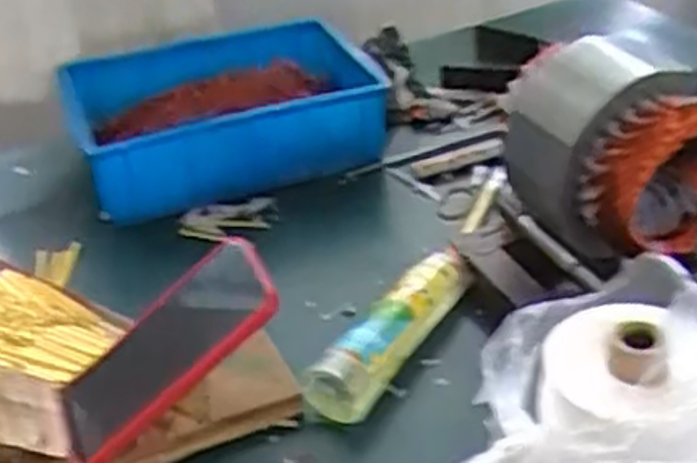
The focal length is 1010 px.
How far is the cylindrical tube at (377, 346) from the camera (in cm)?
74.2
